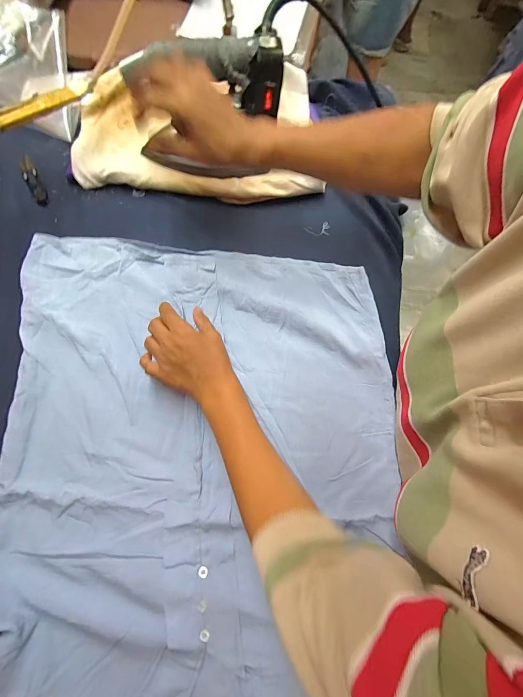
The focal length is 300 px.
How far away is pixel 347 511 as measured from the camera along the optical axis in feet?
1.163

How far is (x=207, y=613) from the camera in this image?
1.062 ft

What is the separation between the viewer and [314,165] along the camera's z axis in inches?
12.62

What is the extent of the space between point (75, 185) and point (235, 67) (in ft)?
1.001

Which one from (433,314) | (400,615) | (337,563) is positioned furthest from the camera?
(433,314)

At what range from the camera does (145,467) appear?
1.213ft

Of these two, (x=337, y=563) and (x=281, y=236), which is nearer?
(x=337, y=563)

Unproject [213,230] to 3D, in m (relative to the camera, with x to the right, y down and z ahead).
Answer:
(-0.078, -0.190, 0.477)

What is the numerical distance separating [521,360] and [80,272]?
510mm

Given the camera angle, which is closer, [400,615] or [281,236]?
[400,615]

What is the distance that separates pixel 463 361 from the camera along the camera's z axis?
0.742ft

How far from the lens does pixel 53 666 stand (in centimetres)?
30.8

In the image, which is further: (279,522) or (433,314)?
(433,314)

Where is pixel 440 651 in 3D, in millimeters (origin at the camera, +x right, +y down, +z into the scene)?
(82, 138, 135)

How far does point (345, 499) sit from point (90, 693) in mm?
333

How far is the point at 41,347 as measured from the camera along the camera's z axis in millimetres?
392

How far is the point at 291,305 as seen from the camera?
1.369ft

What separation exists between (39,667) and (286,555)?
31.1 centimetres

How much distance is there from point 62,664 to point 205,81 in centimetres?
62.8

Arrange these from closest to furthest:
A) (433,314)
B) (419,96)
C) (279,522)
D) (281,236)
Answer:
1. (279,522)
2. (433,314)
3. (281,236)
4. (419,96)

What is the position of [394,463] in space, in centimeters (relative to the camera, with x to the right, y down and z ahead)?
(16.5, 14.2, 36.5)

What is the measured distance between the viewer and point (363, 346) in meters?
0.394
